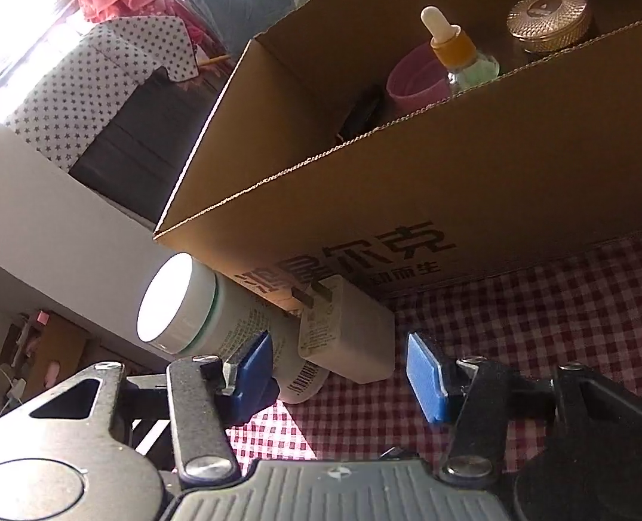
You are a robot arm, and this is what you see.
Prompt: How far away from the viewer does the spot at (484,419) sit?
a: 1.1 cm b: 3.8 cm c: 2.0 cm d: 7.1 cm
Response: d

Prompt: How far back from the lens is the spot at (324,136)?
a: 82.4 cm b: 17.2 cm c: 7.9 cm d: 37.7 cm
Response: d

Prompt: Let me know whether the spot at (64,483) is farther from the camera than 9 cm.
a: Yes b: No
Response: b

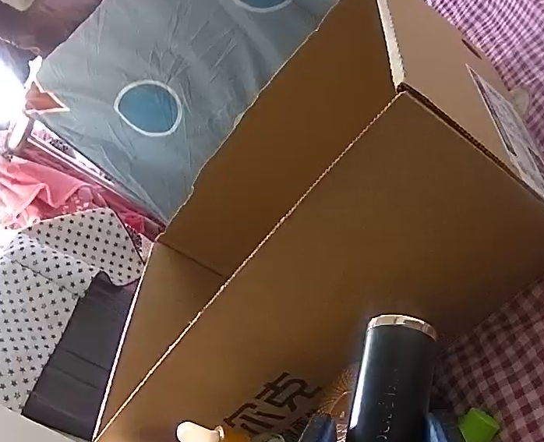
Prompt: How far away from the viewer does the spot at (398,194) sit?
a: 41.6 cm b: 21.2 cm c: 29.7 cm
Response: b

Prompt: How far back from the lens is the spot at (69,97)?
a: 276.3 cm b: 178.9 cm
Response: b

Prompt: Let me know whether the spot at (63,154) is farther from the camera than 100 cm.
a: No b: Yes
Response: b

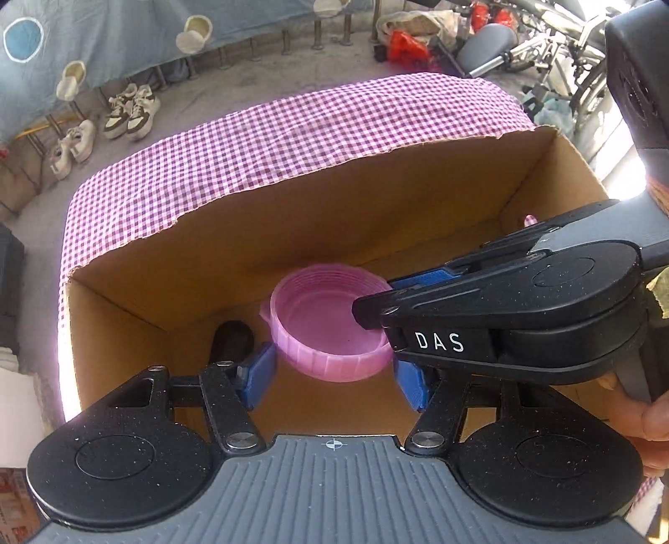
Prompt: How far away from the viewer does the spot at (342,307) sit?
a: 16.6 cm b: 28.9 cm
Response: a

Prompt: How far back from the lens is the spot at (435,236)?
a: 49.9 cm b: 10.8 cm c: 23.2 cm d: 5.0 cm
Response: c

Prompt: Let me know whether the spot at (249,323) is farther from the camera than 10 cm.
a: Yes b: No
Response: a

